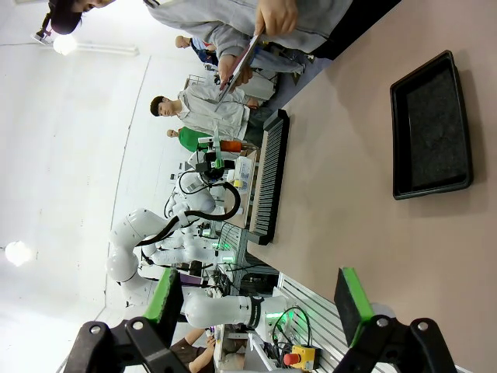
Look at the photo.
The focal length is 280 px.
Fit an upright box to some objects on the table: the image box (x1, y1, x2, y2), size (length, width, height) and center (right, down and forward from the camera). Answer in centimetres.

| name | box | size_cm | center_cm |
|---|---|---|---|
| black plastic tray | [391, 51, 473, 200] | [18.7, 13.1, 2.9] | [25.2, -8.1, 32.0] |

